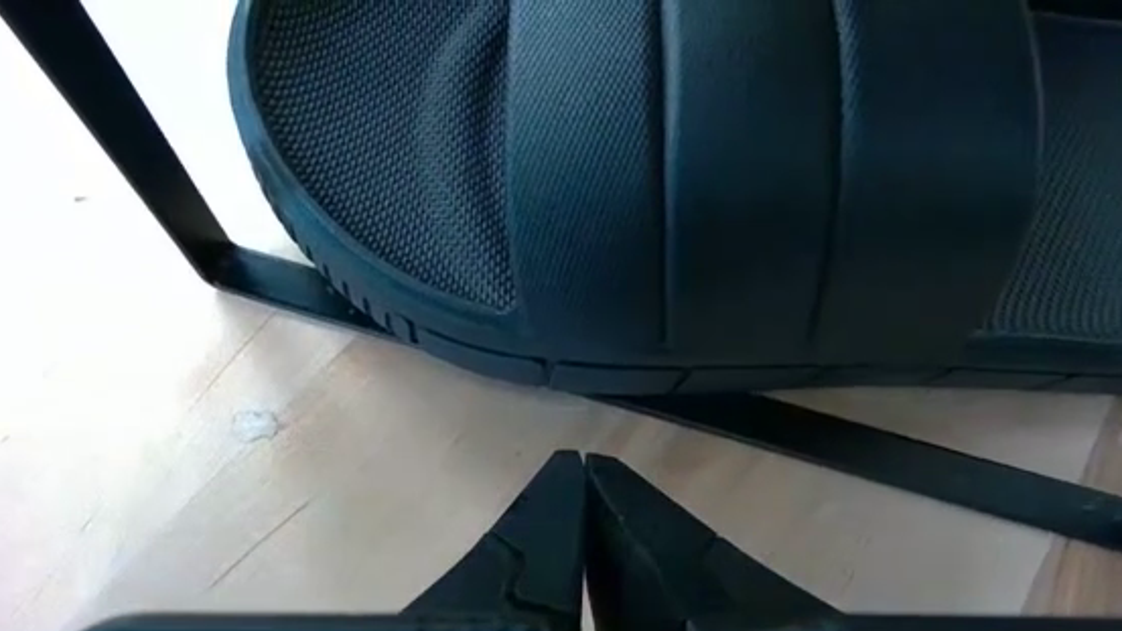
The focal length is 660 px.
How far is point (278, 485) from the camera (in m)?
0.129
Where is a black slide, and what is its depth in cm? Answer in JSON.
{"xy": [640, 195], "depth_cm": 9.5}
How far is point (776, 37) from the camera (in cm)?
8.9
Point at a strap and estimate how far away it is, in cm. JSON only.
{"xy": [942, 122], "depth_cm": 8.9}
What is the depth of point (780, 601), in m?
0.060
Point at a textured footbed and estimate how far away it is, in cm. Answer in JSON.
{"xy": [374, 141], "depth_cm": 13.0}
